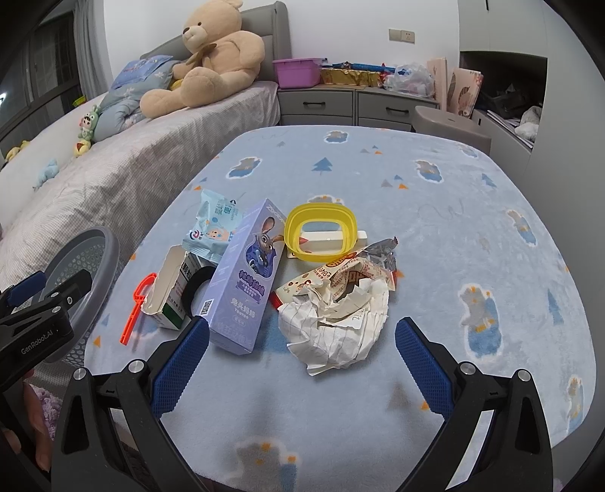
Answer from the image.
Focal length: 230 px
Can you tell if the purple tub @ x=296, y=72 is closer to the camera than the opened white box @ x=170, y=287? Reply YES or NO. NO
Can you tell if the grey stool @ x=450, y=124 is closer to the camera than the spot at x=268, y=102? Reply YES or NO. YES
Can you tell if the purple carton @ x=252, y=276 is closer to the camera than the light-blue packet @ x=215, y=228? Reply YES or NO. YES
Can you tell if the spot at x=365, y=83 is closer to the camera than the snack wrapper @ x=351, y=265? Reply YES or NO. NO
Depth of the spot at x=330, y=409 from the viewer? 145 millimetres
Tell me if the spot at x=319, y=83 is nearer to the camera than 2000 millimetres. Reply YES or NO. YES
